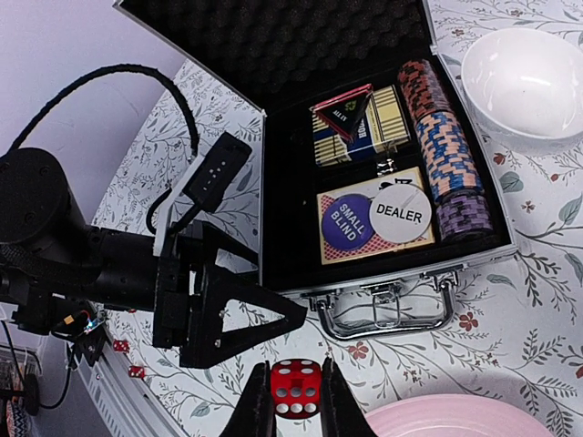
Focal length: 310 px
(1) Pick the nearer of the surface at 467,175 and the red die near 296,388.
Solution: red die near 296,388
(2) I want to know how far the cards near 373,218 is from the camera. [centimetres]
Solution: 23
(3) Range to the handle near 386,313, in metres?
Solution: 0.23
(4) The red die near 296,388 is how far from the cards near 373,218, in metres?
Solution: 0.17
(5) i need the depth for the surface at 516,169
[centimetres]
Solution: 21
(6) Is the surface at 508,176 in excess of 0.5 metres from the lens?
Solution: Nope.
